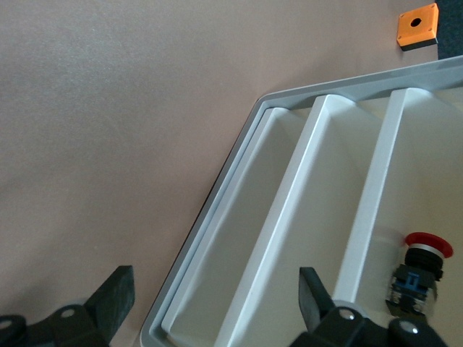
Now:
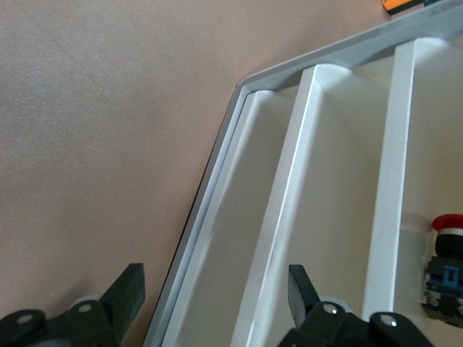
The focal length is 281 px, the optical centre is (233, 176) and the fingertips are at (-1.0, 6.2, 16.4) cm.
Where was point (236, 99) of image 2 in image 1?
[256, 111]
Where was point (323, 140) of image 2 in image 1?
[324, 157]
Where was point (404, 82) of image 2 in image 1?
[393, 121]
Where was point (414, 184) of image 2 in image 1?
[394, 204]
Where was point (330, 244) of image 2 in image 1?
[318, 243]
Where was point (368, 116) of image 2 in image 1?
[364, 142]
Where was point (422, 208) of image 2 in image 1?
[398, 224]
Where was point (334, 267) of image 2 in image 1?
[319, 262]
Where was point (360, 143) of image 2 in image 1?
[355, 164]
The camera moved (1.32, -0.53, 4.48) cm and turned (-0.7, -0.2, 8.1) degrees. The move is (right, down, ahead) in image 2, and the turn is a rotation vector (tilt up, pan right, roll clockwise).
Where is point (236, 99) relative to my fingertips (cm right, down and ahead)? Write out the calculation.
Match in image 1: (256, 111)
Lens distortion: small
With the camera's turn undone = (256, 111) rotated by (0.7, 0.2, -8.1) degrees = (247, 105)
Shift in x = 247 - 236 = 11 px
Pixels from centre = 247 - 233 = 14 px
Depth = (focal length * move right - pixels from centre * move ahead) / shift = (281 * 1.32 - 14 * 4.48) / 11 = (370.92 - 62.72) / 11 = 308.2 / 11 = 28.0 cm
Right of the camera = (x - centre x) * depth / focal length = (236 - 233) * 28.0 / 281 = 0.3 cm
Down from the camera = (y - centre y) * depth / focal length = (99 - 176) * 28.0 / 281 = -7.7 cm
Offset = (right, down, depth) - fingertips = (0.3, -7.7, 28.0) - (-1.0, 6.2, 16.4) = (1.3, -13.9, 11.6) cm
Between the fingers? no
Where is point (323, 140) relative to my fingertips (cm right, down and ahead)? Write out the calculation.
Match in image 1: (324, 157)
Lens distortion: small
With the camera's turn undone = (324, 157) rotated by (0.7, 0.2, -8.1) degrees = (321, 141)
Shift in x = 321 - 323 = -2 px, too small to triangulate
Depth by eye: about 21.2 cm
Right of the camera = (x - centre x) * depth / focal length = (323 - 233) * 21.2 / 281 = 6.8 cm
Down from the camera = (y - centre y) * depth / focal length = (140 - 176) * 21.2 / 281 = -2.7 cm
Offset = (right, down, depth) - fingertips = (6.8, -2.7, 21.2) - (-1.0, 6.2, 16.4) = (7.8, -8.9, 4.8) cm
Between the fingers? no
